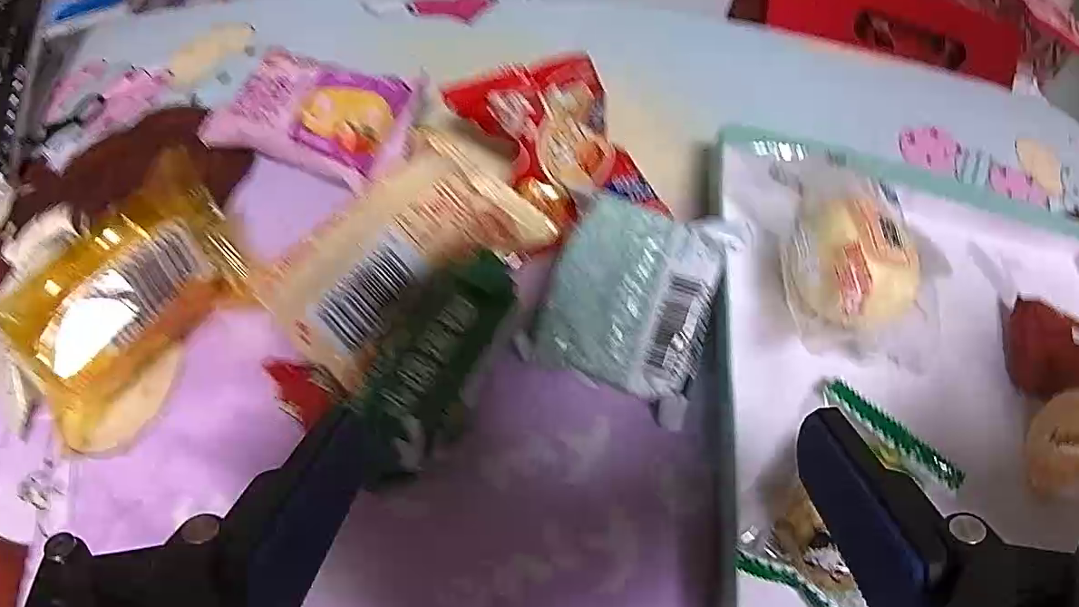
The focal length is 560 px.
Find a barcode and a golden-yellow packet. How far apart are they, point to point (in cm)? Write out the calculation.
Barcode: at (678, 327), depth ≈ 17.3 cm
Golden-yellow packet: at (111, 298), depth ≈ 13.2 cm
Offset across the image ≈ 18.2 cm
Depth offset = 17.3 − 13.2 = 4.1 cm
Total distance = √(offset across the image² + depth offset²) = √(18.2² + 4.1²) = 18.7 cm
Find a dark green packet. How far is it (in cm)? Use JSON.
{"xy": [437, 362], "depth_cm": 14.8}
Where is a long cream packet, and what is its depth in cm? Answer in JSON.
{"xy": [401, 262], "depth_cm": 16.8}
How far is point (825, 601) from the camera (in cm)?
14.8
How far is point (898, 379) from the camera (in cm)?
20.5
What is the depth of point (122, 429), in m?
0.15
